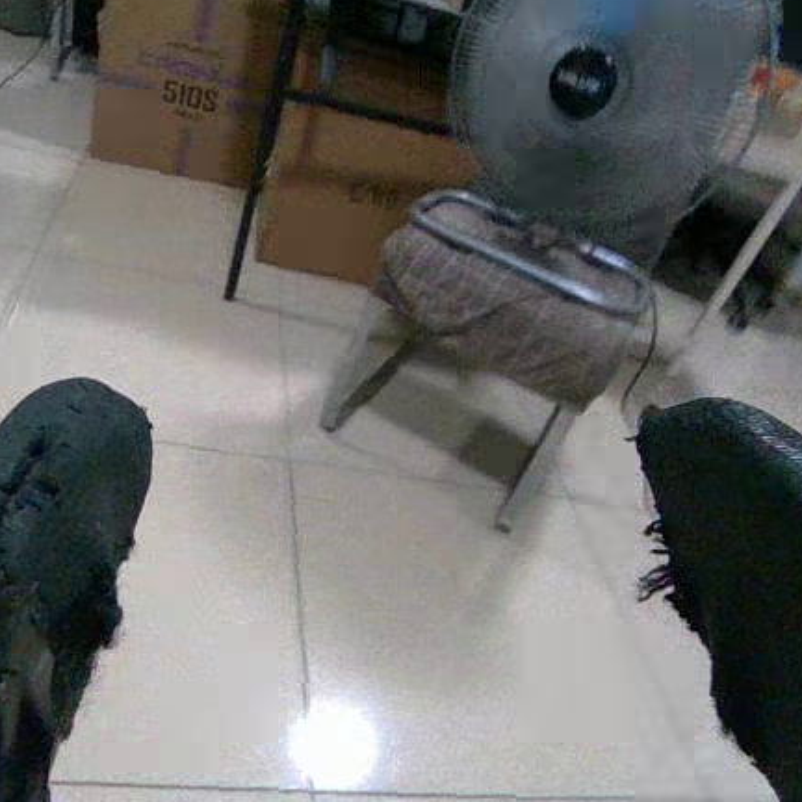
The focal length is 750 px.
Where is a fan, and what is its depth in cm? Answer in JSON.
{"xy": [589, 90], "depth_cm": 102.3}
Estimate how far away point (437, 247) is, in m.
1.135
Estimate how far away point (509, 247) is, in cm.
119.1
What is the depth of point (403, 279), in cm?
113.1
